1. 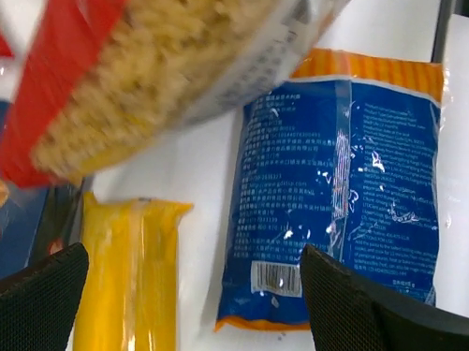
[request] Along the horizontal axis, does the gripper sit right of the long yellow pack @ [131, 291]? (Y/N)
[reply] Y
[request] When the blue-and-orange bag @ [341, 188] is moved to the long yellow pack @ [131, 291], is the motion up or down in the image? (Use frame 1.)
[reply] down
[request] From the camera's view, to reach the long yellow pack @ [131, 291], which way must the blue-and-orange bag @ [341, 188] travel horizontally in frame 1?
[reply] left
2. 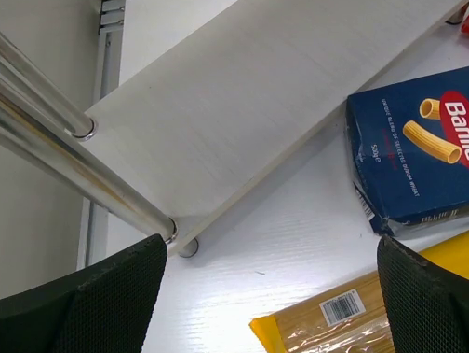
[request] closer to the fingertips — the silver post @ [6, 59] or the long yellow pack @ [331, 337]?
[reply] the long yellow pack
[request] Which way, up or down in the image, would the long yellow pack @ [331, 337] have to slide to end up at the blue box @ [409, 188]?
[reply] up
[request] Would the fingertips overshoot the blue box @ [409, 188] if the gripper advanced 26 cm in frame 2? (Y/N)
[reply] Y
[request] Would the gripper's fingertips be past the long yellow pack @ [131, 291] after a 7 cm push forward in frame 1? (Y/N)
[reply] Y
